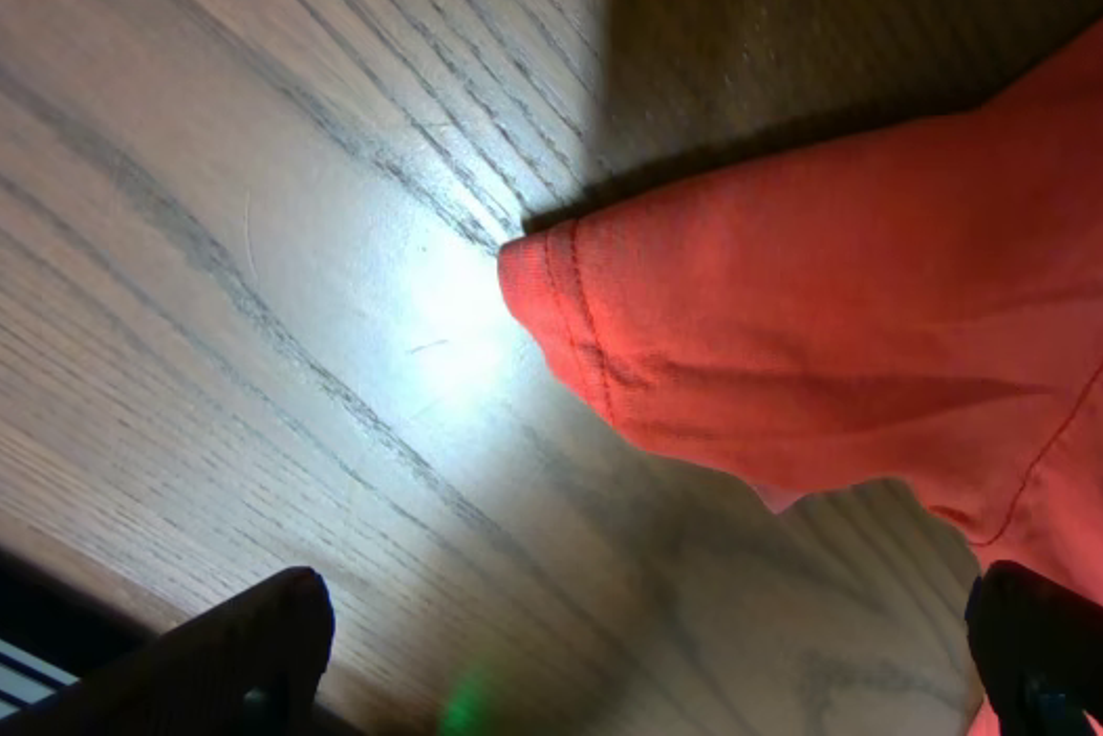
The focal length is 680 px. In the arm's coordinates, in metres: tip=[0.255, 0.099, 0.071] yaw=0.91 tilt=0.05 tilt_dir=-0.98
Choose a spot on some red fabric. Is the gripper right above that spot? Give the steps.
Red fabric: at (978, 302)
Going straight down, the gripper lands at: (652, 334)
Offset right in the picture ≈ 0.077 m
Offset up in the picture ≈ 0.012 m
Picture right, in the arm's axes = (cos(yaw), sin(yaw)) = (cos(0.91), sin(0.91)) = (0.614, 0.790)
Picture up, in the arm's axes = (-sin(yaw), cos(yaw)) = (-0.790, 0.614)
Move = offset right · picture right + offset up · picture up = 0.077 · (0.614, 0.790) + 0.012 · (-0.790, 0.614) = (0.038, 0.068) m
Target = tip + move = (0.255, 0.099) + (0.038, 0.068) = (0.293, 0.167) m
Length of the move = √(0.038² + 0.068²) = 0.078 m
Lined up (within 0.02 m)? 0.078 ≥ 0.02, so no
